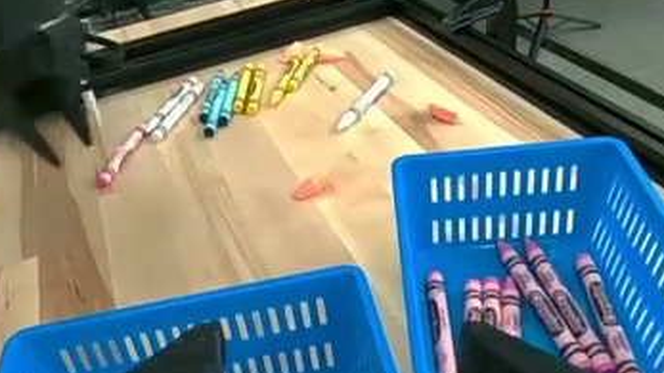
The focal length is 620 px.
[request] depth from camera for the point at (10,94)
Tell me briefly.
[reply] 14.4 inches or so.
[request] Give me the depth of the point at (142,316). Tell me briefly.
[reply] Close to 10.0 inches.
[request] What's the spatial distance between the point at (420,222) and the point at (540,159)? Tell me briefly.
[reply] I get 2.7 inches.
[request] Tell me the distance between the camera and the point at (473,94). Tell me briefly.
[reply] Approximately 19.3 inches.
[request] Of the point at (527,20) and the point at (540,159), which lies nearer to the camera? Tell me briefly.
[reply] Pretty sure it's the point at (540,159).
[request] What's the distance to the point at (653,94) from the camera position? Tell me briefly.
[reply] The point at (653,94) sits about 82.5 inches away.
